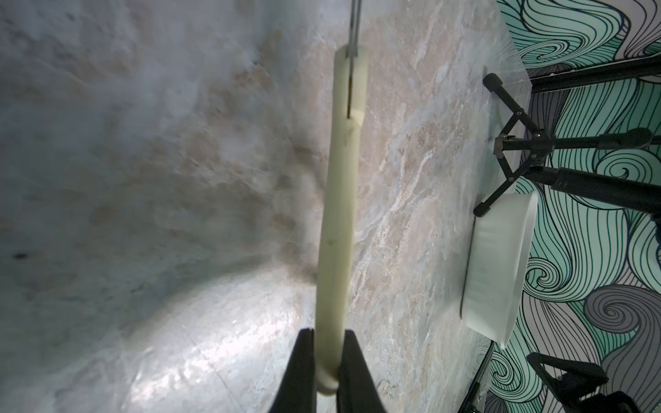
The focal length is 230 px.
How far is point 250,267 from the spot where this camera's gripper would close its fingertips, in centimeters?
4.8

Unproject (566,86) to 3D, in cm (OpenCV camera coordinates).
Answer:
(61.3, -29.7, 59.0)

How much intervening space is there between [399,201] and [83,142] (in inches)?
7.67

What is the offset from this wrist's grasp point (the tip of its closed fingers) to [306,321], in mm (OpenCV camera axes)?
(-12, 15, 51)

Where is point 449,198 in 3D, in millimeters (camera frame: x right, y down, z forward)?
(156, -14, 293)

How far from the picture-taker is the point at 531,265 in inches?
27.01

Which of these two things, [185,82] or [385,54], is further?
[385,54]

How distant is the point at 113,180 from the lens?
7.6 centimetres

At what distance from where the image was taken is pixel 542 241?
0.665m

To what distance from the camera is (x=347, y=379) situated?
0.223 feet

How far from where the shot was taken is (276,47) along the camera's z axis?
10.8 cm

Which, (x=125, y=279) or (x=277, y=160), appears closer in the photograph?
(x=125, y=279)

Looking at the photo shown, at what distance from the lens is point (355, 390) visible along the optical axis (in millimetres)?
64

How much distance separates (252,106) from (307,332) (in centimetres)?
9.3

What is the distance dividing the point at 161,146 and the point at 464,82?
318 mm

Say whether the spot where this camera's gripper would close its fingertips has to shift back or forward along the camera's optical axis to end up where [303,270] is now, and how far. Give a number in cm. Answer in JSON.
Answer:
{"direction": "forward", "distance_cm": 4.3}

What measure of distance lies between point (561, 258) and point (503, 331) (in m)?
0.484

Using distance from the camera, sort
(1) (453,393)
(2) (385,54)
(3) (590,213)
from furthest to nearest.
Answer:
(3) (590,213) → (1) (453,393) → (2) (385,54)

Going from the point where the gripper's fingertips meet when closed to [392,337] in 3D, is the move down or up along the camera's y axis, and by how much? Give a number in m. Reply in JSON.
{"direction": "down", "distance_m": 0.070}

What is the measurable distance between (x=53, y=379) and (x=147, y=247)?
0.044 m

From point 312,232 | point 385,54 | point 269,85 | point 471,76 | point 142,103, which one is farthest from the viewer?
point 471,76

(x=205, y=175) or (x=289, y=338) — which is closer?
(x=205, y=175)

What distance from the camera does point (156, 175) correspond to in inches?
3.29

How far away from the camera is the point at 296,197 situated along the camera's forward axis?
128mm

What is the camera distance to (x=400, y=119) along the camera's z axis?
19.0 centimetres

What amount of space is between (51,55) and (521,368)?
1.077m

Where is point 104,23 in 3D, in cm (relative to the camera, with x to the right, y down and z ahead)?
(-6.7, -5.3, 7.0)
